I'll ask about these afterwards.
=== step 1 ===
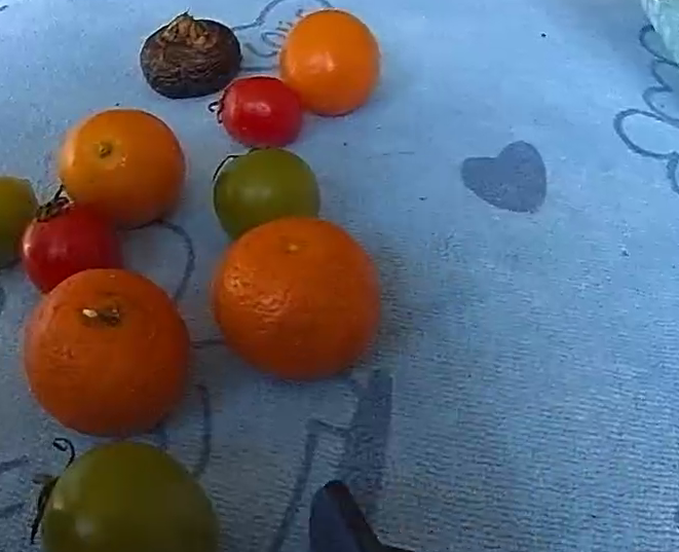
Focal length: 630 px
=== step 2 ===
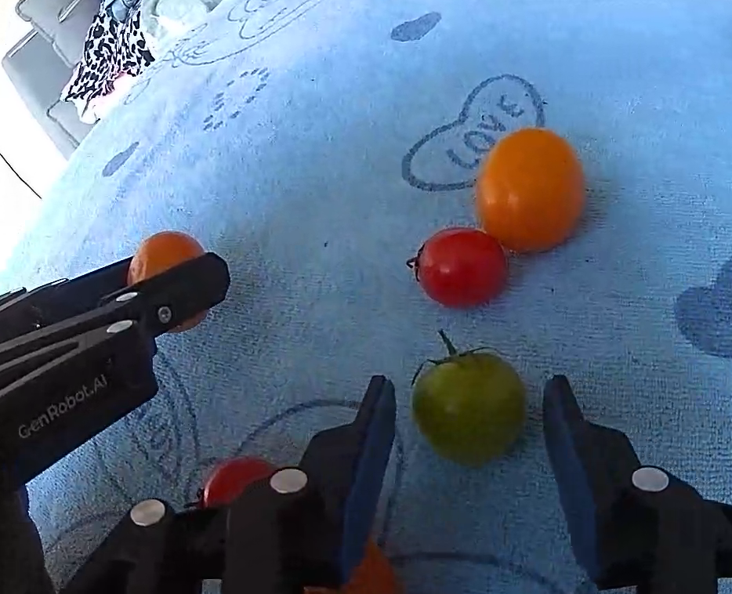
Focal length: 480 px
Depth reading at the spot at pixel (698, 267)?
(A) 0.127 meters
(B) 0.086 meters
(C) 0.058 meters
(A) 0.127 meters
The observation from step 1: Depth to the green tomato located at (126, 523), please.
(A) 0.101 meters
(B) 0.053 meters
(A) 0.101 meters
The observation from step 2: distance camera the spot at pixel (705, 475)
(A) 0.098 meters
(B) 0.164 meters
(A) 0.098 meters
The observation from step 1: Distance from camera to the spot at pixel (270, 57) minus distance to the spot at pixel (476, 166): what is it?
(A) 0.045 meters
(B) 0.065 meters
(A) 0.045 meters
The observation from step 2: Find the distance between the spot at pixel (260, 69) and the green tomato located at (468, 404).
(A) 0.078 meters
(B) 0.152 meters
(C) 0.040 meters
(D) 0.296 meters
(D) 0.296 meters
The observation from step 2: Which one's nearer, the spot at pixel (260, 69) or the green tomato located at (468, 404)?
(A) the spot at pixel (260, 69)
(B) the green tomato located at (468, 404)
(B) the green tomato located at (468, 404)
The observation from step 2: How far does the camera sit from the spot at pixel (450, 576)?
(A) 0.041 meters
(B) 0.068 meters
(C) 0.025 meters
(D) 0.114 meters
(D) 0.114 meters
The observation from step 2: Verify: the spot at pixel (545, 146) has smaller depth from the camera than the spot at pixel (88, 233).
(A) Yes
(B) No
(A) Yes
